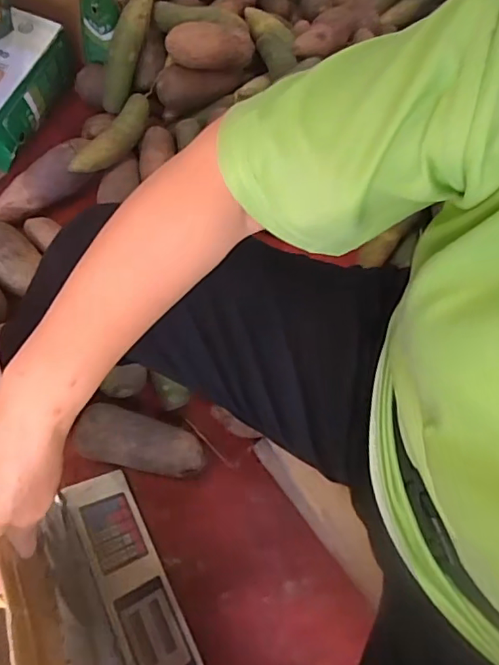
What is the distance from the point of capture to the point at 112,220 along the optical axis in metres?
0.31

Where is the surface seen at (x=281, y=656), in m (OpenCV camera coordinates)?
(0.032, 0.372, 0.685)

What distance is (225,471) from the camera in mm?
763

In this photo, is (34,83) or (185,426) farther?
(34,83)

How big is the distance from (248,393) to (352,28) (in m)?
0.81

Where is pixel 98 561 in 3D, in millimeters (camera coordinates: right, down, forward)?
(-174, 253, 618)

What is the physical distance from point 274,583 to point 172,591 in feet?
0.42

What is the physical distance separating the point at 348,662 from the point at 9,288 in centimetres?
66.2

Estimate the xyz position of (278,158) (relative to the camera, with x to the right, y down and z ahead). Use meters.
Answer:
(0.015, -0.093, 0.268)

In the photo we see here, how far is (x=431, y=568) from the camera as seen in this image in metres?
0.39

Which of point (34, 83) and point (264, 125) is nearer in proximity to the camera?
point (264, 125)

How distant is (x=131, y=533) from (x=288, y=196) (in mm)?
539

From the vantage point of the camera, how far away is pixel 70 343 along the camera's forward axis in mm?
303

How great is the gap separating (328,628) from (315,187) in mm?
612

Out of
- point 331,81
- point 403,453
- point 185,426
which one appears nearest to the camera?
point 331,81

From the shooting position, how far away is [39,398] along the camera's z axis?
303 millimetres

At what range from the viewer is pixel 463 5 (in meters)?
0.21

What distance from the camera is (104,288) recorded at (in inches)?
11.83

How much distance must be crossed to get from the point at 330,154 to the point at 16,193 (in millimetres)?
703

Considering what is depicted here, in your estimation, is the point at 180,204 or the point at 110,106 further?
the point at 110,106

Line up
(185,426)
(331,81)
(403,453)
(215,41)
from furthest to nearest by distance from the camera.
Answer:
(215,41)
(185,426)
(403,453)
(331,81)

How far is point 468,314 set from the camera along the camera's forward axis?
28.4cm

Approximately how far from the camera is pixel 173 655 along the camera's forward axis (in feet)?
2.08
